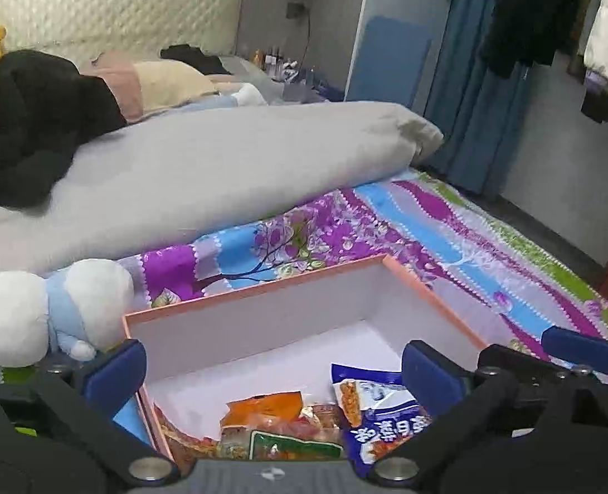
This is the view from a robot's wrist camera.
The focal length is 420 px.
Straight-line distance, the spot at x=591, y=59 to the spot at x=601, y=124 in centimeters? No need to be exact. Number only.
100
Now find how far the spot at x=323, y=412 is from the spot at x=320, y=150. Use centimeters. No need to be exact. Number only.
59
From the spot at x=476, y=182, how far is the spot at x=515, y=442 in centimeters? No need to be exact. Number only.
250
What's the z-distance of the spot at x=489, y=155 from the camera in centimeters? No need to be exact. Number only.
221
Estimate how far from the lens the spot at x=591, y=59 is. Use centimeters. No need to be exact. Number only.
94
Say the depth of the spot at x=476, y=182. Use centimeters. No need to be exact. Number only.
232
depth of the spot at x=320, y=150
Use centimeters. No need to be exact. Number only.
88
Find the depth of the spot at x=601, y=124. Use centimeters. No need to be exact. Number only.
168
